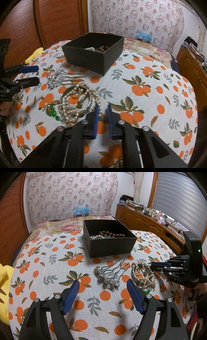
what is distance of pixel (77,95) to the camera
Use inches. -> Estimated at 5.8 inches.
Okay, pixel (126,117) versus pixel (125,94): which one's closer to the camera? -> Pixel (126,117) is nearer the lens.
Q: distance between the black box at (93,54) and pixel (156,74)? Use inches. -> Somewhere around 6.6 inches.
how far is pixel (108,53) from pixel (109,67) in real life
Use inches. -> I get 1.9 inches.
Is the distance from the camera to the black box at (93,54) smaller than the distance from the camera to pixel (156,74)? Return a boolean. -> True
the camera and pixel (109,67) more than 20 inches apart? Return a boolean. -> False
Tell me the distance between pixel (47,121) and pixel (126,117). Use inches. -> 5.6 inches
